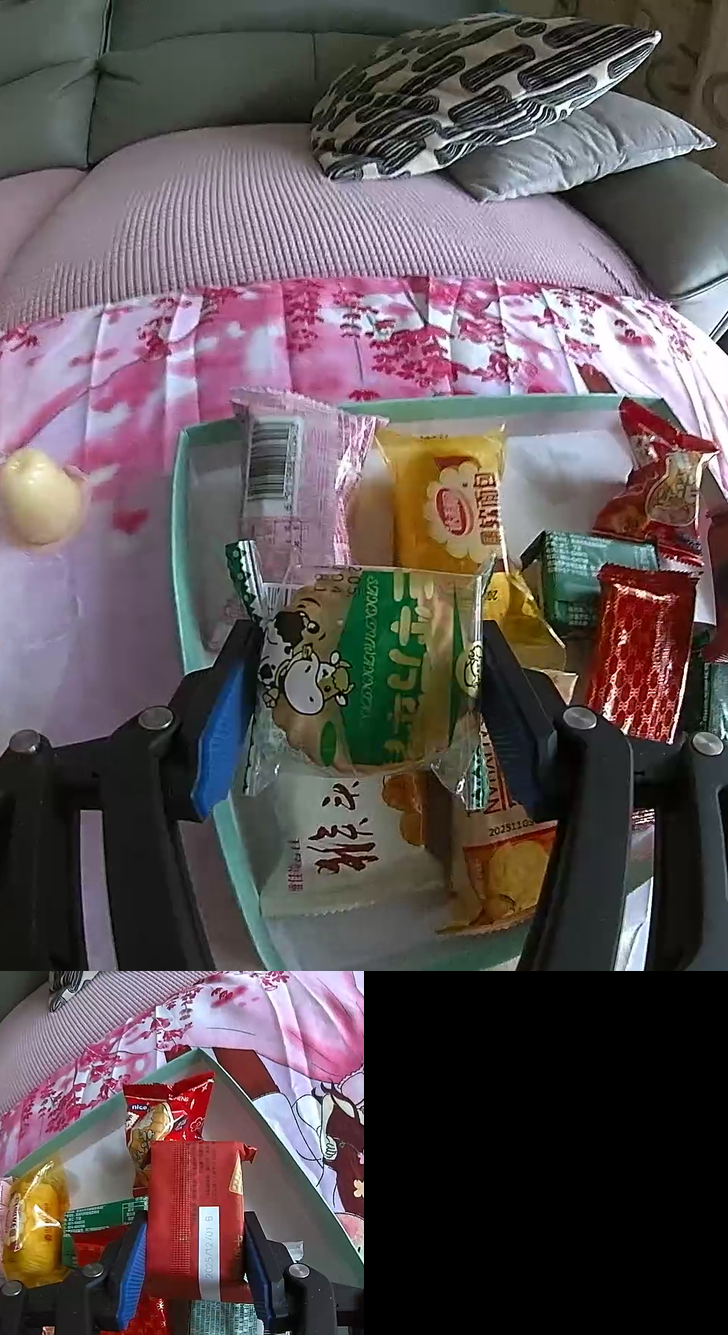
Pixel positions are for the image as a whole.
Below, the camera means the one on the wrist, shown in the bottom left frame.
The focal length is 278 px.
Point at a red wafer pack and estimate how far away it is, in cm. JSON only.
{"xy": [194, 1215], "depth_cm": 10.7}
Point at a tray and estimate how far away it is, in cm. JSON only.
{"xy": [278, 1143], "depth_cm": 15.9}
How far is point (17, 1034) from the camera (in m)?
0.450
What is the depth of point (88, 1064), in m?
0.311
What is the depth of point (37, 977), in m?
0.638
